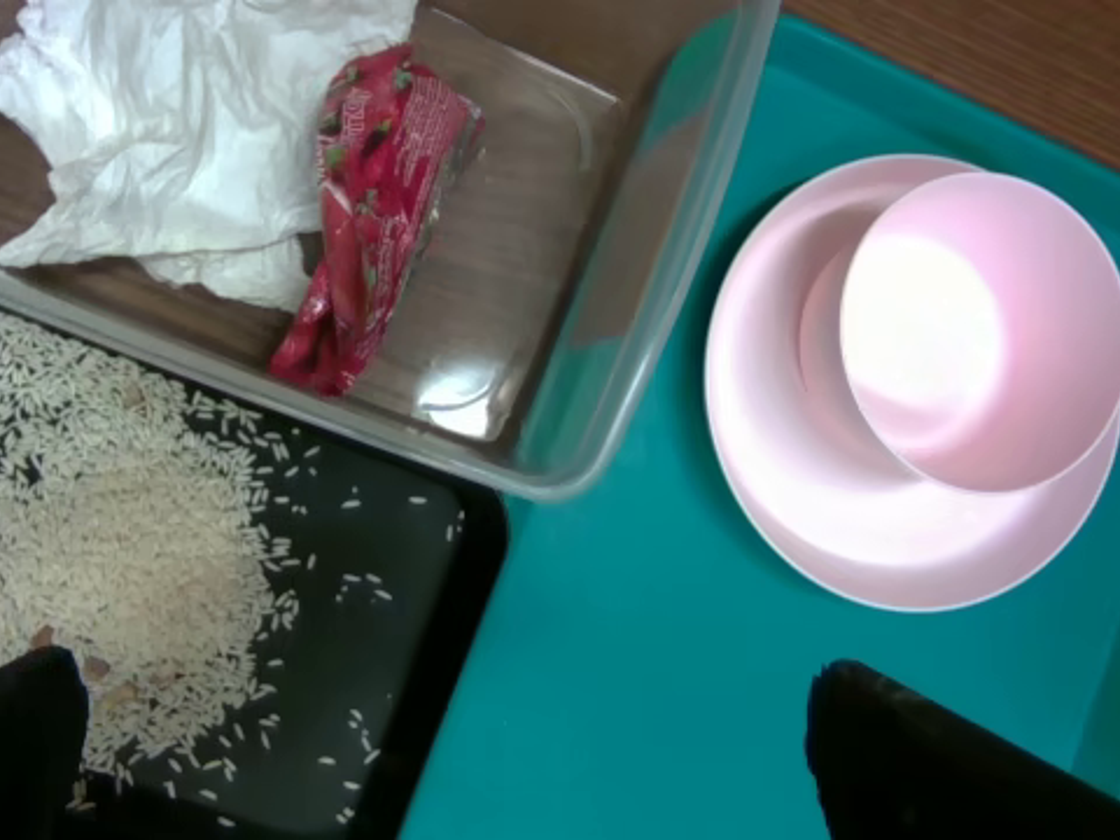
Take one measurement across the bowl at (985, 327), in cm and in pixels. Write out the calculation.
Actual span: about 12.5 cm
Edges: (984, 173), (984, 491)
Span in pixels = 491 - 173 = 318 px
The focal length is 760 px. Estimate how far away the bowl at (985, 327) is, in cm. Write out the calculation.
Distance = focal length * actual span / span in pixels = 760 * 12.5 / 318 = 29.9 cm
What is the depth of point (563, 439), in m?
0.242
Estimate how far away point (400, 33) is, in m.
0.280
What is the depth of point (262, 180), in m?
0.272
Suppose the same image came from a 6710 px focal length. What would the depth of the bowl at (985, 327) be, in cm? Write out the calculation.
Distance = focal length * actual span / span in pixels = 6710 * 12.5 / 318 = 263.8 cm
